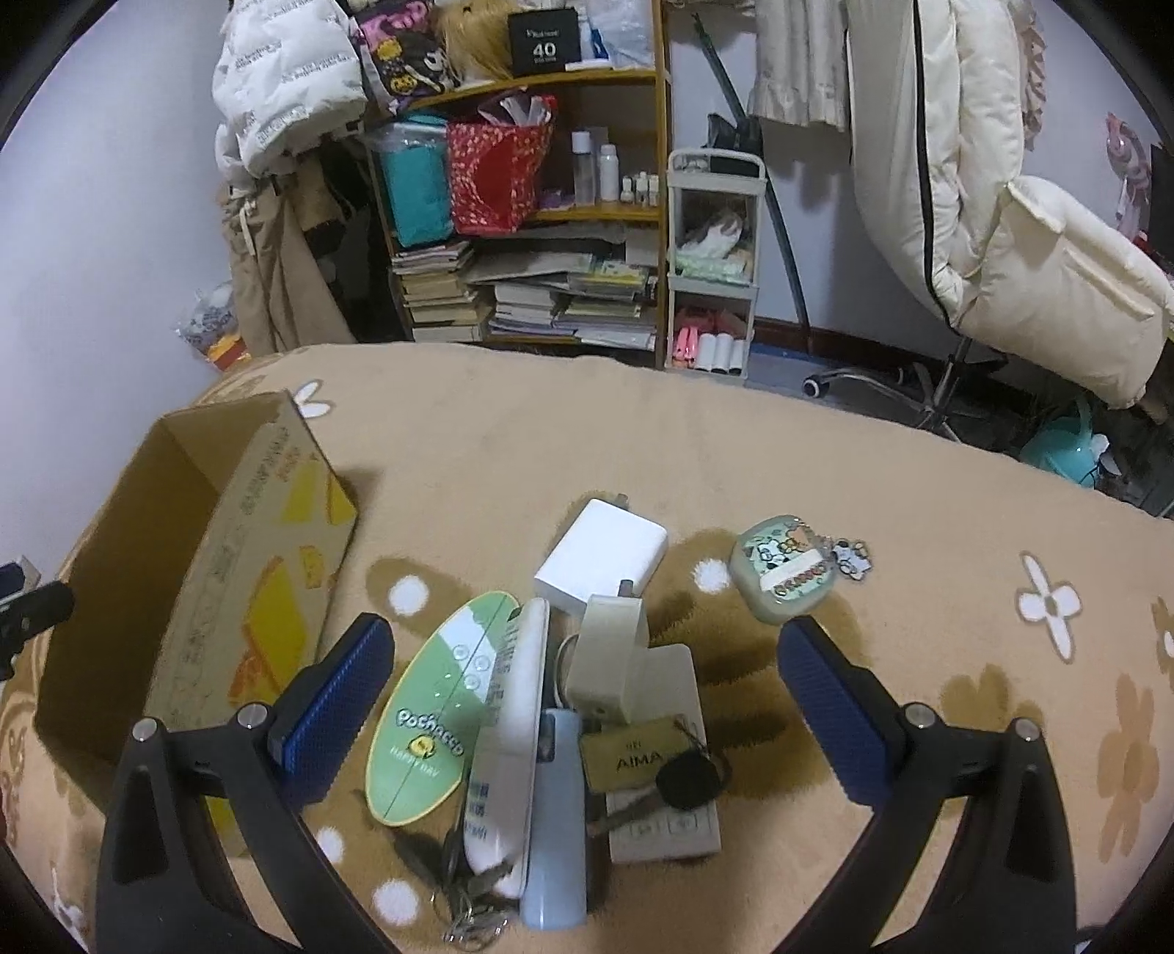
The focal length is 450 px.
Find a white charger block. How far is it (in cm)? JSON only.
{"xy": [602, 558], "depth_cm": 23.7}
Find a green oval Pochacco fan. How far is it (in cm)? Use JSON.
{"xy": [434, 705], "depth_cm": 20.2}
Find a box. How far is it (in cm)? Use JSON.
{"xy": [221, 558], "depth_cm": 15.0}
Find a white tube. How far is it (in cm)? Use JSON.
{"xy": [514, 734], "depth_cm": 16.9}
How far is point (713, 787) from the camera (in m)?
0.15
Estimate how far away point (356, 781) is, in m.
0.18
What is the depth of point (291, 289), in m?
0.92
